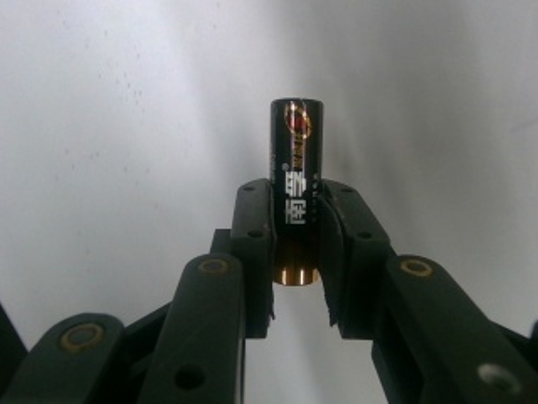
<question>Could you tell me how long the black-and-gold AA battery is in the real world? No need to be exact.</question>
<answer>Approximately 53 mm</answer>
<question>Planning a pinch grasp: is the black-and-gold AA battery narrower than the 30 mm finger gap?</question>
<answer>Yes</answer>
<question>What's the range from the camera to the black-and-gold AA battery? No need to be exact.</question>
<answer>Approximately 96 mm</answer>
